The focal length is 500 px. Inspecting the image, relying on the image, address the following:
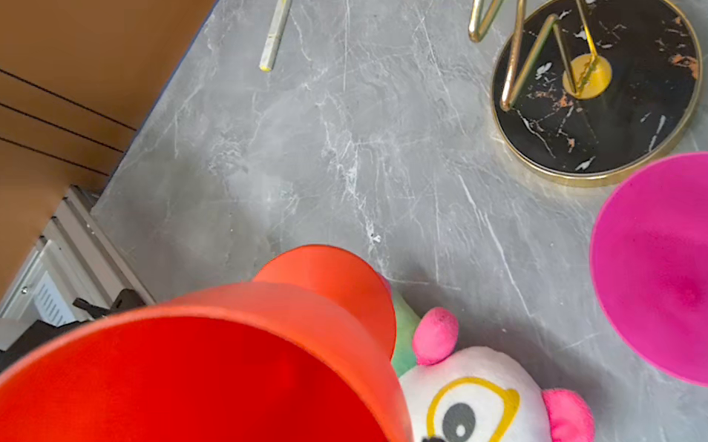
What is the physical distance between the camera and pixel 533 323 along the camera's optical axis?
1.185ft

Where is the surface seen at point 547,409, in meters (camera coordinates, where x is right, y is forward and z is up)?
(0.122, 0.307, -0.109)

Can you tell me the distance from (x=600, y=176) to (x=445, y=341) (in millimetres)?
155

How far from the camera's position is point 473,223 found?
1.328ft

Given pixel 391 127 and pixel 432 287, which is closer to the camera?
pixel 432 287

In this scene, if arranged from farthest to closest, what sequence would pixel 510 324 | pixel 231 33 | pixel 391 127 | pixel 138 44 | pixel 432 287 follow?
pixel 138 44
pixel 231 33
pixel 391 127
pixel 432 287
pixel 510 324

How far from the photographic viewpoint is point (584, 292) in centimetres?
34.6

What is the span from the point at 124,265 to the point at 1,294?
0.817 feet

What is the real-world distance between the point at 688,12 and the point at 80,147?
732mm

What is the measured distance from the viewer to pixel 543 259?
1.204 ft

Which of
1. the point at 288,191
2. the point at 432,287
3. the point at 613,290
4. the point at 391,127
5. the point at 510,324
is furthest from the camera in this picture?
the point at 288,191

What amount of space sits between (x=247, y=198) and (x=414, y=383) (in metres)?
0.29

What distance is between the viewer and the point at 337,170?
0.49 meters

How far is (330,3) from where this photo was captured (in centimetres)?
55.6

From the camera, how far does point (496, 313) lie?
1.242 ft

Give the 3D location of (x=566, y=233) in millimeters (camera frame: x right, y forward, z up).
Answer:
(161, 361, -9)

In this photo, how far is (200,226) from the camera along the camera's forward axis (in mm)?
583

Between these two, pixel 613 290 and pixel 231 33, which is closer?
pixel 613 290

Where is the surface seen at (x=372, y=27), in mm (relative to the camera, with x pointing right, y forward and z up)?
(21, 513, 192)

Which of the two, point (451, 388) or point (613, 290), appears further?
point (451, 388)

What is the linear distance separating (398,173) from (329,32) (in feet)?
0.63

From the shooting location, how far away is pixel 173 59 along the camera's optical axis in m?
0.74

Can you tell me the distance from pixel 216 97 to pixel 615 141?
0.46 meters
